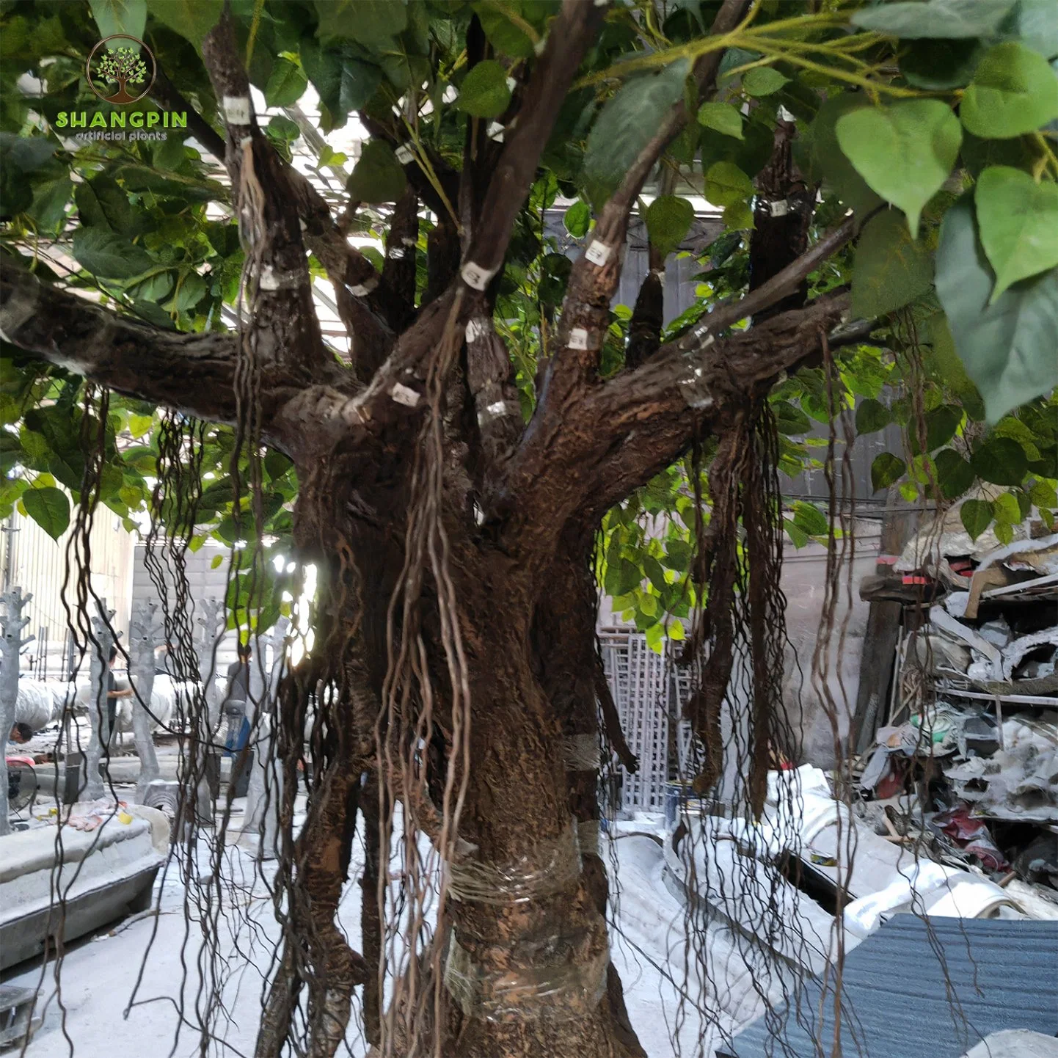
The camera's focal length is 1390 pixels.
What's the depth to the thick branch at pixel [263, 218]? 274 cm
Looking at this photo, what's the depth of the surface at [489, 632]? 309 cm
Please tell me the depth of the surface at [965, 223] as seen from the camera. 207 cm
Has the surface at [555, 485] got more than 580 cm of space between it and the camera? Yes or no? no
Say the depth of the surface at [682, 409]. 289 cm
